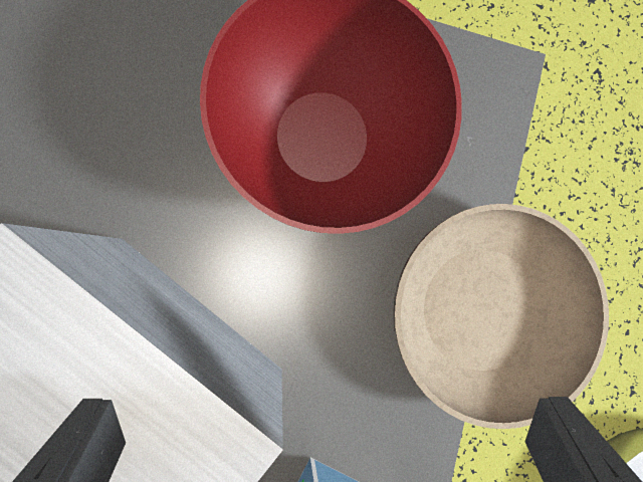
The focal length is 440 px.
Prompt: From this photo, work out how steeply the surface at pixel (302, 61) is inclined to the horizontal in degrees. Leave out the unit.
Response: 49

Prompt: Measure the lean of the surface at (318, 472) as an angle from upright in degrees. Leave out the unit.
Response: 0

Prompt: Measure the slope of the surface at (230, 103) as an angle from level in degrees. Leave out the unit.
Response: 63

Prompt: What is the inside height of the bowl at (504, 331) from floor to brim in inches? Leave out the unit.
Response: 0.7

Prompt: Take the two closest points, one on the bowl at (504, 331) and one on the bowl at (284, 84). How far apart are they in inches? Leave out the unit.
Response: 0.7

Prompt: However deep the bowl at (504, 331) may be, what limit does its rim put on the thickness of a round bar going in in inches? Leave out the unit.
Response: 3.3

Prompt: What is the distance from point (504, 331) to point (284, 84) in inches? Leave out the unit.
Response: 5.6

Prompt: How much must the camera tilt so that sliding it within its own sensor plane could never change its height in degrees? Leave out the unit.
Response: 6

